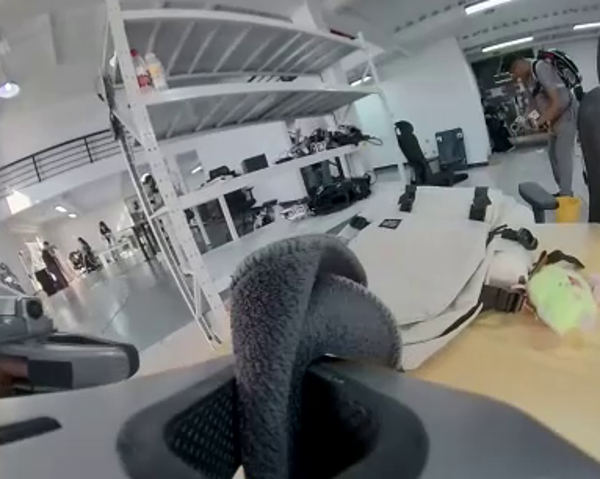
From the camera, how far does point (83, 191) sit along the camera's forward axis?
4156mm

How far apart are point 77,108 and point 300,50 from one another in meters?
6.053

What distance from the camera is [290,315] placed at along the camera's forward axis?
8.0cm

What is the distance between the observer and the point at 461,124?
422.4 centimetres

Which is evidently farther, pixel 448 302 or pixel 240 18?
pixel 240 18

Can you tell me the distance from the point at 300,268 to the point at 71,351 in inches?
6.69

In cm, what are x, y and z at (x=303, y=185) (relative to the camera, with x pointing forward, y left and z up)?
(456.2, -6.8, 105.7)

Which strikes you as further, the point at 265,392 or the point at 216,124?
the point at 216,124

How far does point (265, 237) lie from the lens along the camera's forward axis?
142.7 cm

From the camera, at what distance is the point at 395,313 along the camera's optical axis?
0.277 meters

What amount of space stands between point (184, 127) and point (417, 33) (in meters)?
4.560

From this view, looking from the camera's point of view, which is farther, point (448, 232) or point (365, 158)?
point (365, 158)

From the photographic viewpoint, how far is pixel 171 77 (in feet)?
4.059

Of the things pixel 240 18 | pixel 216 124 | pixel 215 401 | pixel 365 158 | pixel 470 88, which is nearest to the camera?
pixel 215 401

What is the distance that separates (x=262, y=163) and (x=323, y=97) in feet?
2.924

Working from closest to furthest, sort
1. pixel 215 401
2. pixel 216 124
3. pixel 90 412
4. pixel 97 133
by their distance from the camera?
pixel 90 412, pixel 215 401, pixel 216 124, pixel 97 133

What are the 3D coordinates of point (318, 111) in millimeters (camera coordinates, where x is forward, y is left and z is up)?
(2058, -190, 1193)

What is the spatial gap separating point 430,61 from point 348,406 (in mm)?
6148

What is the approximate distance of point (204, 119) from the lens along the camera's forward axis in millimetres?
1254

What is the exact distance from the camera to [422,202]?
0.489 metres

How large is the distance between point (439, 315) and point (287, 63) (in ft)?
7.086

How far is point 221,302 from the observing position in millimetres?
930

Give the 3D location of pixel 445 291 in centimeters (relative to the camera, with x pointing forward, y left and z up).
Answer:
(28.4, -19.1, -6.8)
